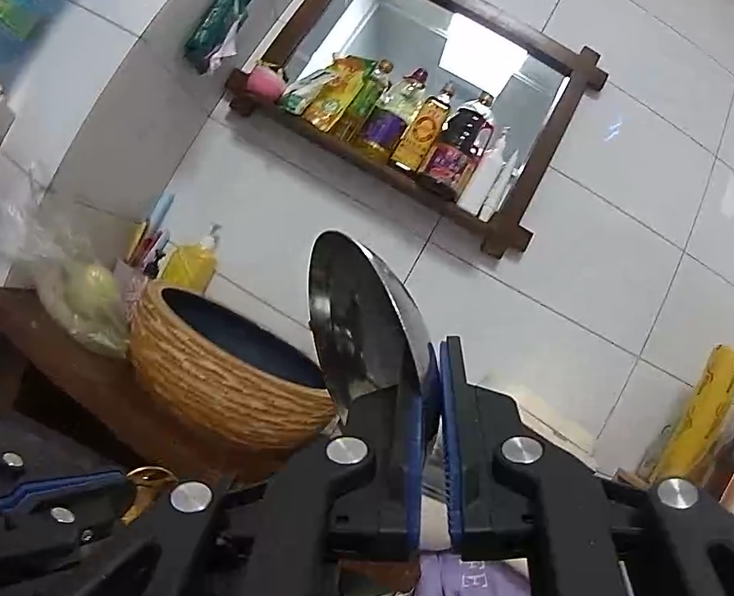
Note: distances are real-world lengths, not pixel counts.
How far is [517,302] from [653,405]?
0.459m

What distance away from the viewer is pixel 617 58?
1097 mm

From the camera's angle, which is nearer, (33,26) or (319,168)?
(33,26)

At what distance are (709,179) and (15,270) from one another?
1.593m

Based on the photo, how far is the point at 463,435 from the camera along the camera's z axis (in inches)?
3.56

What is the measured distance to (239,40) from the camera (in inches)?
39.89

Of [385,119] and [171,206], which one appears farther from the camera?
[171,206]

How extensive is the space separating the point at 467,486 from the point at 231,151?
45.24 inches

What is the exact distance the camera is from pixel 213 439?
0.712 m

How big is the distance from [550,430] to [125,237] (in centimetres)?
97.0

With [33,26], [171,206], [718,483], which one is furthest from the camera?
[171,206]

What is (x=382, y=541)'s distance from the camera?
76 mm

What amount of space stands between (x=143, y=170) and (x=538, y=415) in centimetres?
93.4

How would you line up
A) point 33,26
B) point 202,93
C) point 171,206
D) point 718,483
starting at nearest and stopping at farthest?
1. point 33,26
2. point 718,483
3. point 202,93
4. point 171,206

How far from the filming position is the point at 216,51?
85.8 centimetres

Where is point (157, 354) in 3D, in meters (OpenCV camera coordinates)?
(-0.307, 0.090, 0.697)

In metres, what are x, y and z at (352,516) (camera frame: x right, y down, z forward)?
(-0.003, 0.036, 0.078)

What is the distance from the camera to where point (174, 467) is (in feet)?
2.100

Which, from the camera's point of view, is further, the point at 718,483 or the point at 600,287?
the point at 600,287

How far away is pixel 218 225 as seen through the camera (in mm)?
1072

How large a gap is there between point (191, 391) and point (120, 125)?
0.501m

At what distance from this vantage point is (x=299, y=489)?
0.259ft

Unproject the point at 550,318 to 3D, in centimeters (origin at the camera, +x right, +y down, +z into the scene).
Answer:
(41.8, 5.5, 111.0)
